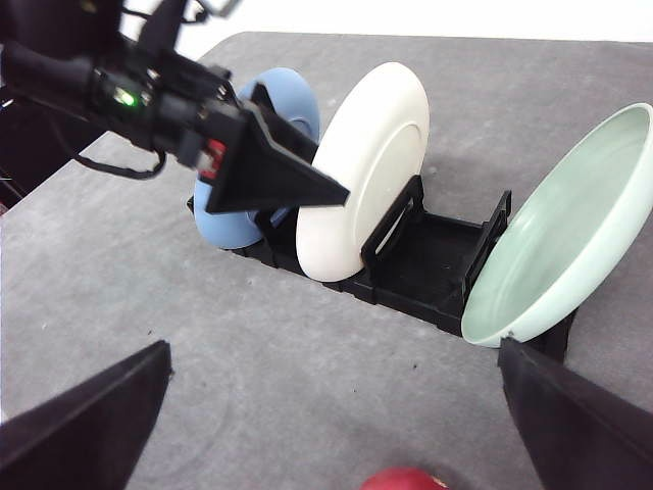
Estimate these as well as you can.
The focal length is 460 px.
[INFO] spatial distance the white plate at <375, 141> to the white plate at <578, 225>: 16.9 cm
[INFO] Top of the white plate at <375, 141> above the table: 19.7 cm
